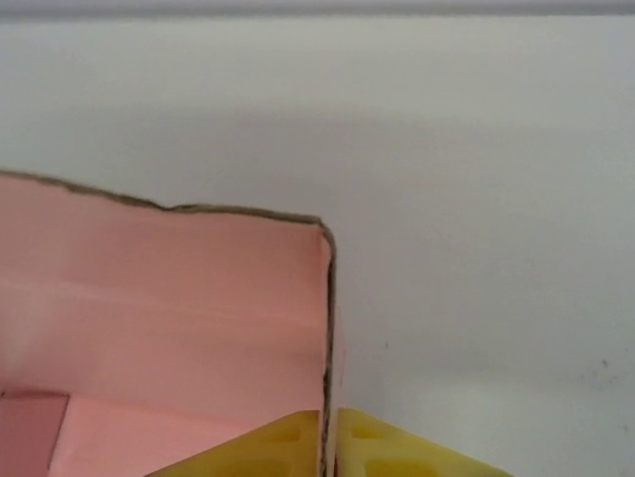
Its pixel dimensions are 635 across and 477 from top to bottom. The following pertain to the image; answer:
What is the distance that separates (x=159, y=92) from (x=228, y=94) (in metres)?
0.06

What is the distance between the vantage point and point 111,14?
41.0 centimetres

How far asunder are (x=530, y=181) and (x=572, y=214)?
3.0 centimetres

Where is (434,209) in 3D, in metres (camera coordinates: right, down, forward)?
(0.070, -0.017, 0.285)

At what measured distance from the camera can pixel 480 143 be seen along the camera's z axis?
304 millimetres

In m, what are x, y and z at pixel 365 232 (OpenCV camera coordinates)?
(0.028, -0.003, 0.283)

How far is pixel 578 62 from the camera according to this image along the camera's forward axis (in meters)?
0.33

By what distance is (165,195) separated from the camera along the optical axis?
0.31 meters

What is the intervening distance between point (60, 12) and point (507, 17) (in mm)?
375

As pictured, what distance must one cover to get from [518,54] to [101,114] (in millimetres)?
306

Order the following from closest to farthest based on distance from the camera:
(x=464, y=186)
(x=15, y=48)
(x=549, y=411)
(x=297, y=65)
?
(x=549, y=411) → (x=464, y=186) → (x=297, y=65) → (x=15, y=48)

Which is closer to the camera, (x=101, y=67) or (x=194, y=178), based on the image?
(x=194, y=178)

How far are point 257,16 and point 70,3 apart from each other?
0.586ft

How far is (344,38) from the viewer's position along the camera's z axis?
364mm

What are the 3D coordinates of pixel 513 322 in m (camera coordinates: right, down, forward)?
(0.103, 0.044, 0.248)

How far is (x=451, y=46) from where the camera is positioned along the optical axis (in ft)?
1.14

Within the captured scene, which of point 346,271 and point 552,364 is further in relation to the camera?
point 346,271

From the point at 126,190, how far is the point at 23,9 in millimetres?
246

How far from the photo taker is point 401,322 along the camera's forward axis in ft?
0.84

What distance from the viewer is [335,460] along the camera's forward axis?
0.231ft

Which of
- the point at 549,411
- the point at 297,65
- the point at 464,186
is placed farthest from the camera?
the point at 297,65

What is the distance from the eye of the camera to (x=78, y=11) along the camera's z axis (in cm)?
41.6

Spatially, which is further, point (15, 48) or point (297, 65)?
point (15, 48)
